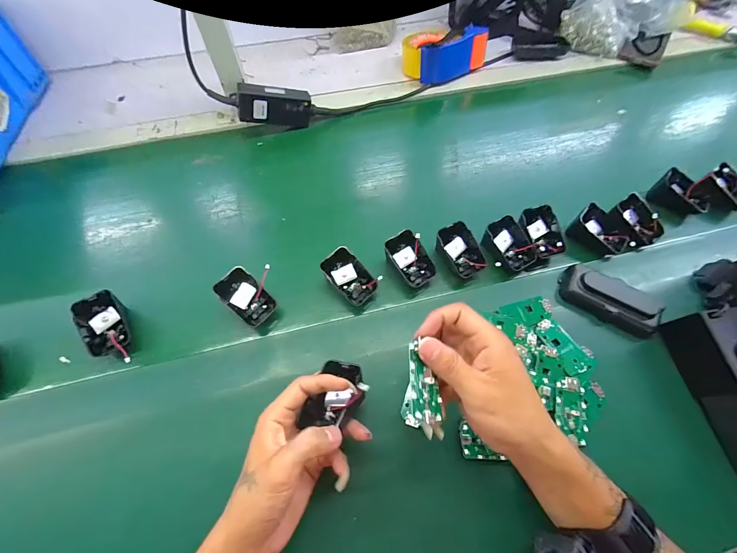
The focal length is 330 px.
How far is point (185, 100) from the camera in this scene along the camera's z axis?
0.65m

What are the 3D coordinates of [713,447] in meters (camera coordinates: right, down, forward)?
(0.347, 0.172, 0.329)

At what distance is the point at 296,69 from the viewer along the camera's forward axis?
26.42 inches

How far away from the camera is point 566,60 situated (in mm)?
671

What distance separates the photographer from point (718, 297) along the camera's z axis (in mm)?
382

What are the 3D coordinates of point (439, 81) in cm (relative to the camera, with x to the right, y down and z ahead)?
(13.8, -37.5, 63.1)

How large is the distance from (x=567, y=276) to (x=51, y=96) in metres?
0.95

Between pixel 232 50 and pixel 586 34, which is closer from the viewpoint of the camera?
pixel 232 50

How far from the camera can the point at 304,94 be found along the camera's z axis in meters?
0.55

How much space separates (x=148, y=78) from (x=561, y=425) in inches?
35.72

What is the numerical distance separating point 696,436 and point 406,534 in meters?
0.31

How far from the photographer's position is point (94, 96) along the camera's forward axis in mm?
630

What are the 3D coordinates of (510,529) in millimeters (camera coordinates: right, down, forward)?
(123, 219, 284)

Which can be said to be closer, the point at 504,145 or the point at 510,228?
the point at 510,228

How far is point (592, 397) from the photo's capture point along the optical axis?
344 mm

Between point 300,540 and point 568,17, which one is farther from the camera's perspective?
point 568,17

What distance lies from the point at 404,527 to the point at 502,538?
8.5cm

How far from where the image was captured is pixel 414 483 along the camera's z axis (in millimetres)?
319

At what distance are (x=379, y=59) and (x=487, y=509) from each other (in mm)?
768

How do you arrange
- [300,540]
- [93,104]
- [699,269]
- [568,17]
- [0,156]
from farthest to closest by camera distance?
[568,17] > [93,104] > [0,156] > [699,269] > [300,540]

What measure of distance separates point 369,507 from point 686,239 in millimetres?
530

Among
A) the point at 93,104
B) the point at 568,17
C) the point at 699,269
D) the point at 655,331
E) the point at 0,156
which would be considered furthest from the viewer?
the point at 568,17

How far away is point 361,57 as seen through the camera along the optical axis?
2.242ft
